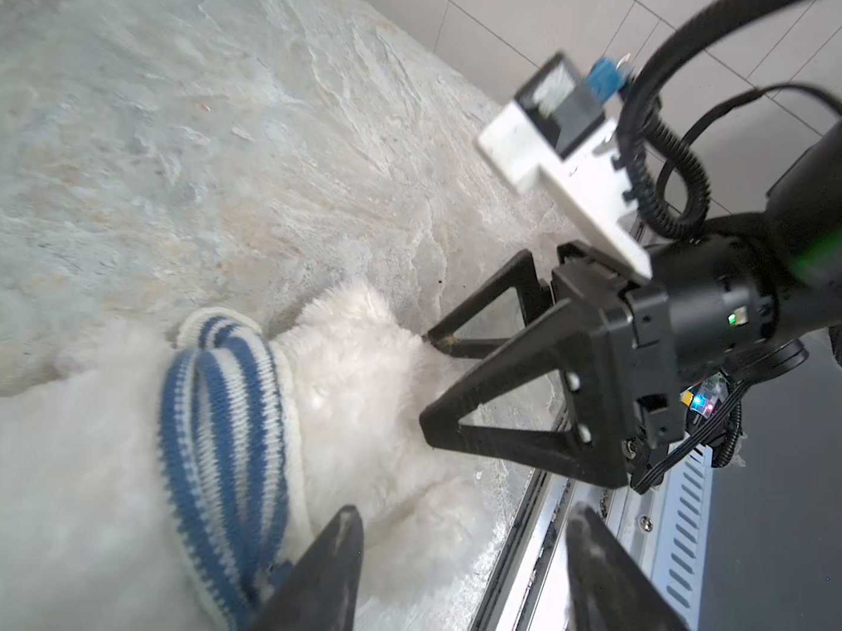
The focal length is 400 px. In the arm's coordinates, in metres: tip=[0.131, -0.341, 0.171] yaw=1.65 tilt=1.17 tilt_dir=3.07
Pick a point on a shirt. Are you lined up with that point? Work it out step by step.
Shirt: at (219, 410)
Where the gripper would land if lowered vertically: (350, 593)
Error right in the picture ≈ -0.072 m
Error up in the picture ≈ 0.047 m
Picture right, in the arm's axes = (cos(yaw), sin(yaw)) = (cos(1.65), sin(1.65)) = (-0.079, 0.997)
Picture up, in the arm's axes = (-sin(yaw), cos(yaw)) = (-0.997, -0.079)
Move = error right × picture right + error up × picture up = -0.072 × (-0.079, 0.997) + 0.047 × (-0.997, -0.079) = (-0.041, -0.075) m
Goal = tip + move = (0.131, -0.341) + (-0.041, -0.075) = (0.090, -0.416) m
Length of the move = √((-0.041)² + (-0.075)²) = 0.085 m
Lined up (within 0.02 m)? 0.085 ≥ 0.02, so no
